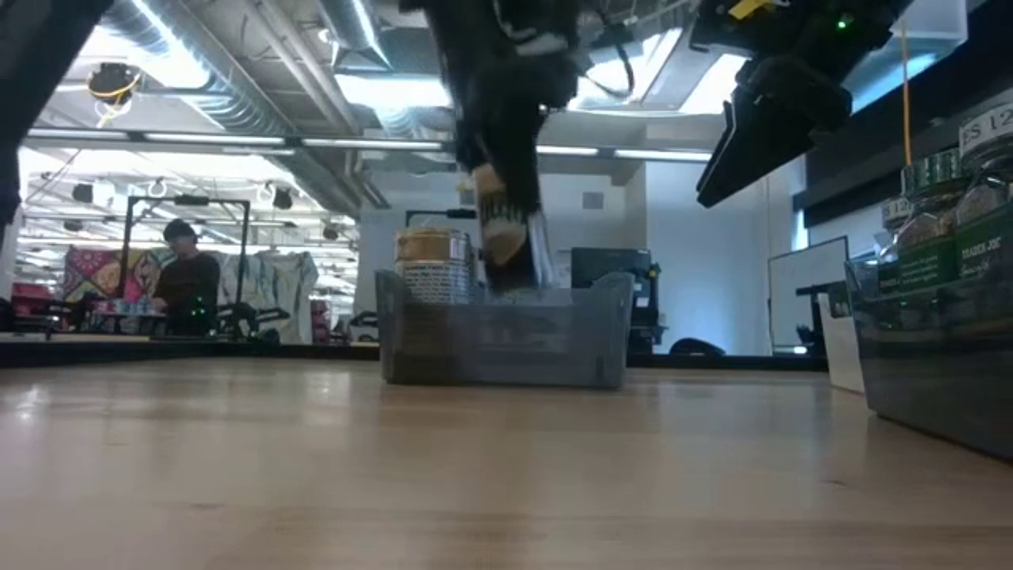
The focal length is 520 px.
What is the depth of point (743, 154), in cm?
34.2
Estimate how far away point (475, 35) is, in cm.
42.0
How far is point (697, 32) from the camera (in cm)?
35.3
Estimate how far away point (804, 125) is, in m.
0.308
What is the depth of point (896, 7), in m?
0.317
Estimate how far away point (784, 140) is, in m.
0.326
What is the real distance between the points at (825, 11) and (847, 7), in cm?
1.2
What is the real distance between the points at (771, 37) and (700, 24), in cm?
4.6
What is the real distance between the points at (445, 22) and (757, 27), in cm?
23.5
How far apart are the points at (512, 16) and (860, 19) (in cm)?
26.2
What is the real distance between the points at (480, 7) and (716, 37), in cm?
18.9
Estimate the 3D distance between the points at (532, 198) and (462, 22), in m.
0.153
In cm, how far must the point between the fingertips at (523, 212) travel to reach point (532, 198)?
3.5
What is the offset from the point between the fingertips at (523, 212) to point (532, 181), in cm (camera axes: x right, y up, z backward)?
0.7, 2.1, 3.8
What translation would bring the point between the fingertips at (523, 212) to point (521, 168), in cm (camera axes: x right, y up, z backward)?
-0.3, 3.0, 4.4
